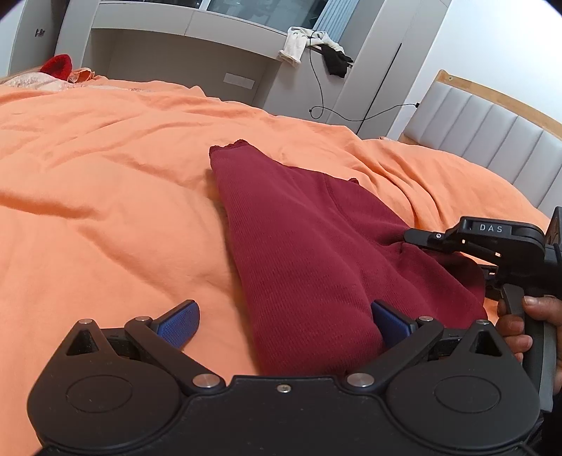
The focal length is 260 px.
Please determine whether point (176, 75) is closer to the camera than point (434, 180). No.
Judging from the image, how far is point (197, 25) from point (434, 180)? Give it in m. 1.6 metres.
camera-to-point (333, 47) minus camera-to-point (197, 25)? Give it in m. 0.3 metres.
How far does the camera sit from point (302, 52)? Give it in m. 1.4 metres.
If I'm looking through this camera, how far away is point (395, 60)? Give it in m. 1.5 metres.
